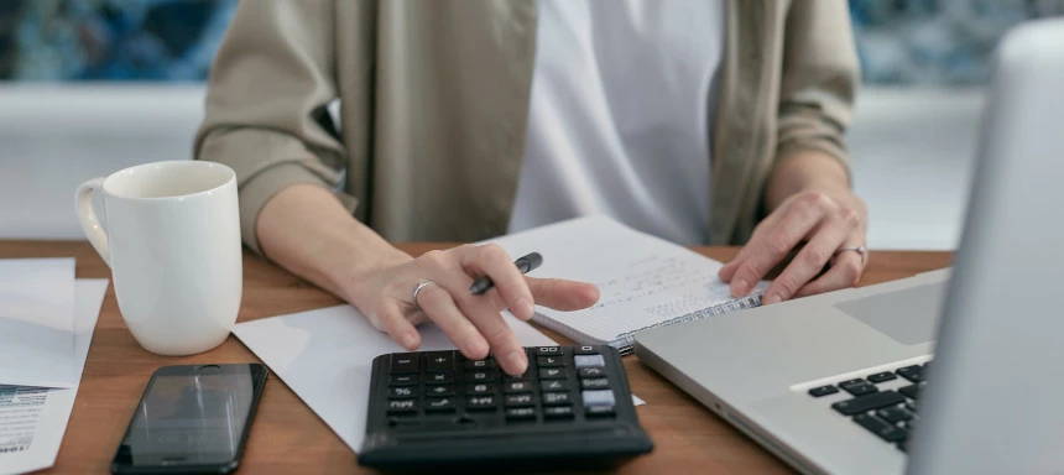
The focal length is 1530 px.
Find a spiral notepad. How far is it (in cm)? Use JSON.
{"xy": [625, 281], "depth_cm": 105.5}
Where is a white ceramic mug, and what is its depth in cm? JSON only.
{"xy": [171, 250], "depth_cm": 90.1}
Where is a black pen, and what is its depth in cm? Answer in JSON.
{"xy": [519, 262], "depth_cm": 95.9}
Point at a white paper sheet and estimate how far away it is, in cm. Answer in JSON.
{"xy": [339, 360], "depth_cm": 93.0}
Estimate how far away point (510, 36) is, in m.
1.290
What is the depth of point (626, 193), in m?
1.412
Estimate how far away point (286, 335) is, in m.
0.969
